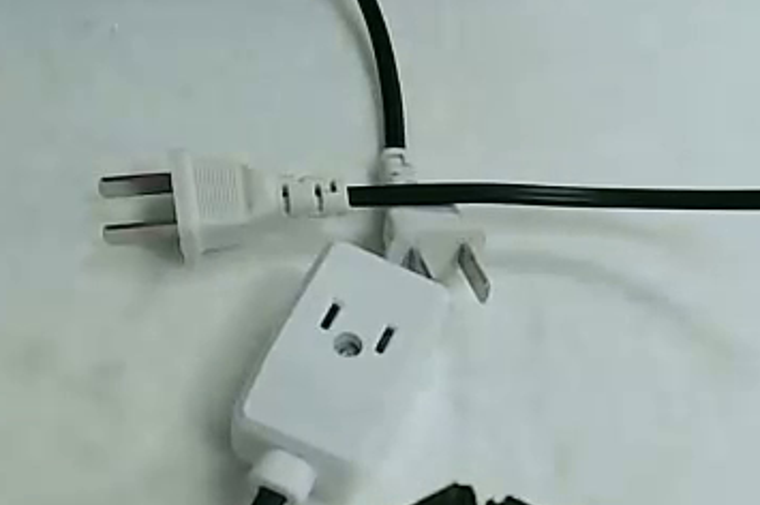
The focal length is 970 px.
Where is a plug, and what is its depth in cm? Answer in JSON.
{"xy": [332, 390], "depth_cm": 18.4}
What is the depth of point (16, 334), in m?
0.193
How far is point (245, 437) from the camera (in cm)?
18.2
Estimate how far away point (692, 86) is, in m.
0.288
